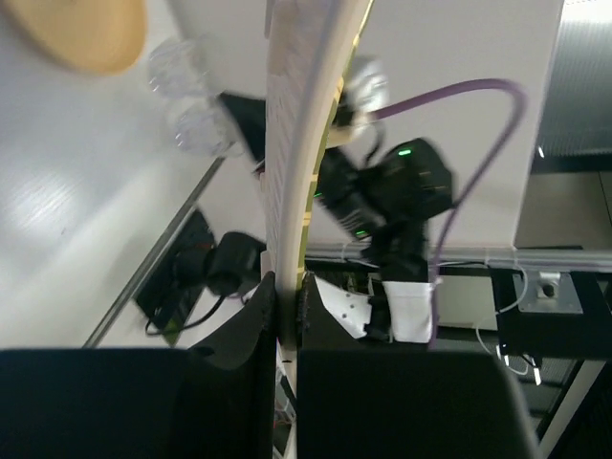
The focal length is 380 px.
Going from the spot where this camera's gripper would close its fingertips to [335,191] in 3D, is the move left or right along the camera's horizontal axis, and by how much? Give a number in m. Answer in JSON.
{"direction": "right", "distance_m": 0.034}

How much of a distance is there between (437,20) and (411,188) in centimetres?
32.8

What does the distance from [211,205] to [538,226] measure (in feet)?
8.15

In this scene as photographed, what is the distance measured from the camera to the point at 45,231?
1.265 feet

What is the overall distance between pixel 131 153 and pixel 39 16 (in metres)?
0.17

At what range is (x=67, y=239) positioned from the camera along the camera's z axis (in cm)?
40.9

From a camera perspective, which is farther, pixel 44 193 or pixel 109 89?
pixel 109 89

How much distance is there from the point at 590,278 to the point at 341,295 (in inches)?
21.61

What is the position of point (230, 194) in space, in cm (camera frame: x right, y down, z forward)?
(-14.8, -7.6, 74.1)

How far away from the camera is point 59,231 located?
400 mm

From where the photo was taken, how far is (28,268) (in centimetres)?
36.9

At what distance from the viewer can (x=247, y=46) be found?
0.62 metres

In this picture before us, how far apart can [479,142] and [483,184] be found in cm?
9.5

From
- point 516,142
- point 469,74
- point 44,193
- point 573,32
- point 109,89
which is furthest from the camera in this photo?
point 573,32

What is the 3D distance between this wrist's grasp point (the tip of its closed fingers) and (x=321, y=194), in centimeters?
22.9

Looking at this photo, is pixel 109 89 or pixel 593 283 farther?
pixel 593 283

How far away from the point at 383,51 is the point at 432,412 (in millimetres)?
617

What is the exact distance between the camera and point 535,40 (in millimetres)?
487

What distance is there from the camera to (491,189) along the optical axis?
683mm

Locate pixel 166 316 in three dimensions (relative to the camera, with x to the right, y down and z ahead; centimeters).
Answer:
(-20.6, 12.4, 55.4)

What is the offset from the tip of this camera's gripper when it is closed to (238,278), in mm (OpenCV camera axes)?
(-86, 46, 363)

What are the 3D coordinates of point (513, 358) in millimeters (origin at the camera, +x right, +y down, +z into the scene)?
(428, 259, 770)

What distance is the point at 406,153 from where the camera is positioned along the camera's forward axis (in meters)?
0.32

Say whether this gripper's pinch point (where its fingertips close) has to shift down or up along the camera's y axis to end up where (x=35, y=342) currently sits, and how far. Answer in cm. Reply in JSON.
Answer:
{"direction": "down", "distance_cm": 9.5}

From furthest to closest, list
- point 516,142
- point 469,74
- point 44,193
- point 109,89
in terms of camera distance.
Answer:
point 516,142, point 469,74, point 109,89, point 44,193

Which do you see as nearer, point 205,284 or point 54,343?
point 54,343

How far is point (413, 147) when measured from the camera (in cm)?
32.3
